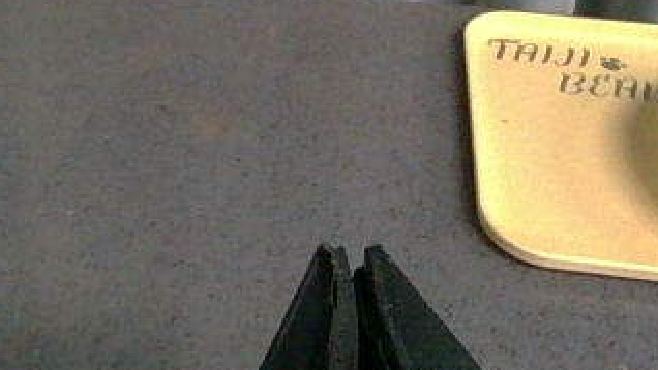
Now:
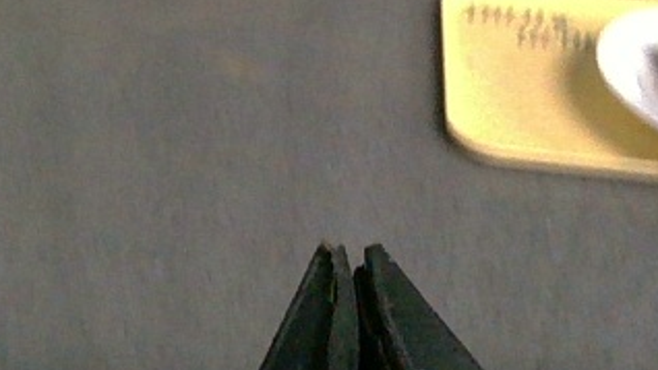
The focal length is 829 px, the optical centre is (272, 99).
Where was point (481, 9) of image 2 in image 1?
[514, 47]
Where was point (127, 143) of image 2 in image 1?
[63, 235]
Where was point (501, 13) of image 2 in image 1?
[540, 53]
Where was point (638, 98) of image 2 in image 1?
out of view
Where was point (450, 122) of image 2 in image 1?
[482, 206]
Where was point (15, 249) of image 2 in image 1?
out of view
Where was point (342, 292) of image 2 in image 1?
on the gripper
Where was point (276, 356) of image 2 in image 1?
on the gripper
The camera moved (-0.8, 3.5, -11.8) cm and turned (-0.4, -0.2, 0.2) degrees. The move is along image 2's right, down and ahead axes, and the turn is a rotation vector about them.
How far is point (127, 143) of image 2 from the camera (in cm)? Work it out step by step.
Same point in image 1: (63, 235)
Lens distortion: small
Without the rotation = (63, 235) rotated by (0.4, 0.2, -0.2) degrees = (67, 230)
Disparity in y = 230 - 143 = 87 px
Pixels from centre = 230 - 99 = 131 px
Depth = (focal length * move down - pixels from centre * move ahead) / disparity = (829 * 3.5 - 131 * (-11.8)) / 87 = (2901.5 - (-1545.8)) / 87 = 4447.3 / 87 = 51.1 cm
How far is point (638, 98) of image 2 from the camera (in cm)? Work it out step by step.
Same point in image 1: out of view, so can't triangulate
Estimated depth: about 50.7 cm
